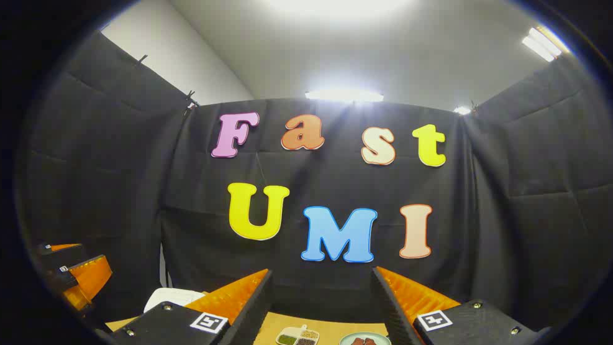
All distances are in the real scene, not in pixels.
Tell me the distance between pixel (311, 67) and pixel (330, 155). 202 centimeters
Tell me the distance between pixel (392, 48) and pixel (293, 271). 260 centimeters
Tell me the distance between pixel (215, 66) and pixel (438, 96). 315 centimeters
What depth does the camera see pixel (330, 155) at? 101 centimeters
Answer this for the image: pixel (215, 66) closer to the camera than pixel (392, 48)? no
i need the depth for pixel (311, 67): 234 centimeters
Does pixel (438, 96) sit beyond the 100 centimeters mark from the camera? yes
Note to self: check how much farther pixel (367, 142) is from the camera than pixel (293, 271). 17 centimeters
